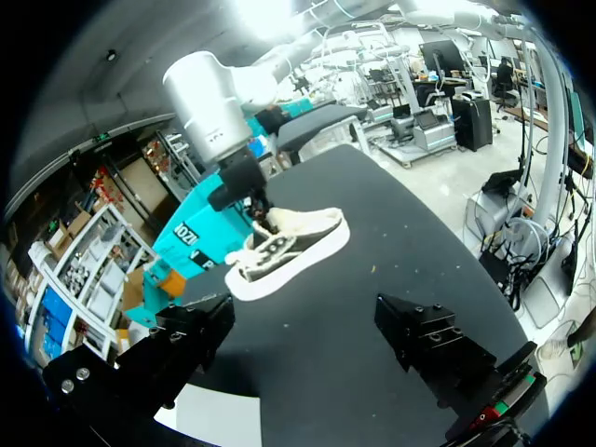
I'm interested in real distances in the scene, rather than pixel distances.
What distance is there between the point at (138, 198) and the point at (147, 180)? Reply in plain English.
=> Roughly 1.25 metres.
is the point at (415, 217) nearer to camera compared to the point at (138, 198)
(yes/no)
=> Yes
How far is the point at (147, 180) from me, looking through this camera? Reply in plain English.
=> I'd say 2.55 metres.
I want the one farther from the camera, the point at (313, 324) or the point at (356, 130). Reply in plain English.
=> The point at (356, 130) is further.
